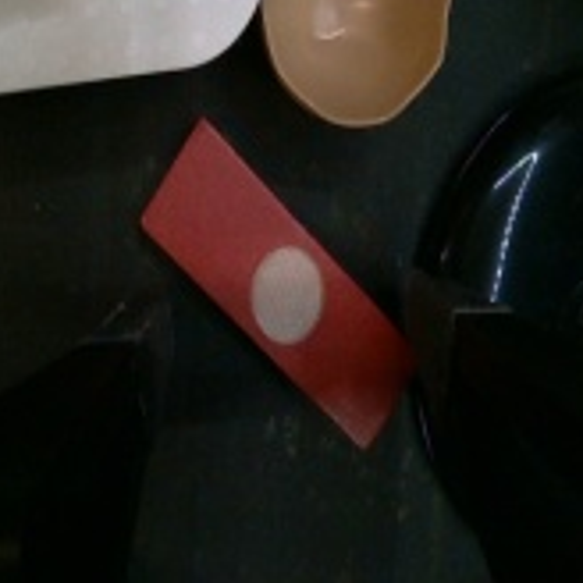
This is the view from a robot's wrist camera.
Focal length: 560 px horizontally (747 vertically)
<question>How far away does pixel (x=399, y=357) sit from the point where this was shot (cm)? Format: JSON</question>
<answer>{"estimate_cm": 15.0}</answer>
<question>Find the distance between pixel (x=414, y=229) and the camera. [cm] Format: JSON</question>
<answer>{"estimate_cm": 15.6}</answer>
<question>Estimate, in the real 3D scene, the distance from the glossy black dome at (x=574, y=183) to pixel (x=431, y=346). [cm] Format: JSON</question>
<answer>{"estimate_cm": 5.4}</answer>
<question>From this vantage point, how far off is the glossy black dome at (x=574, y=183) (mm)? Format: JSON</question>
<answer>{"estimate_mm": 149}</answer>
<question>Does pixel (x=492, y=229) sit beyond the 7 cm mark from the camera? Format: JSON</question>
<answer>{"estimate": true}</answer>
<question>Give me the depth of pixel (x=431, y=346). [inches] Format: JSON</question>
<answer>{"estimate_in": 5.3}</answer>
